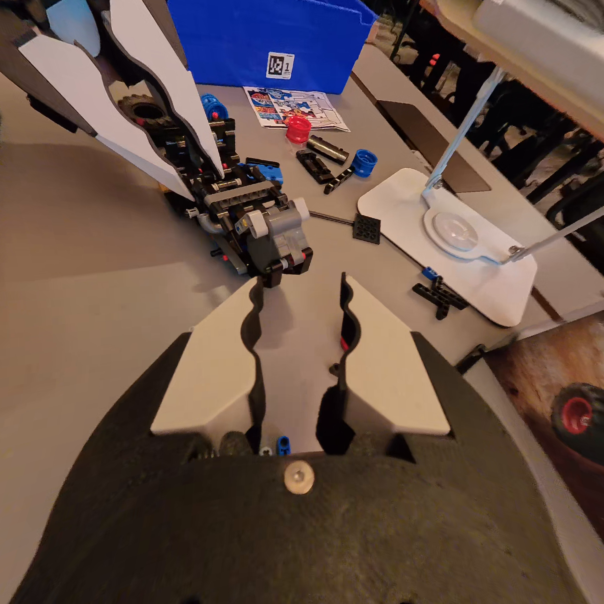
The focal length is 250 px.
* **deeper of the half-built model at (248,221) and point (242,27):** Point (242,27)
* **point (37,317) depth (from camera):** 16.7 cm
* **measured distance the half-built model at (248,221) to point (553,436):** 28.4 cm
* **extra depth of point (43,126) over point (553,436):** 4.2 cm
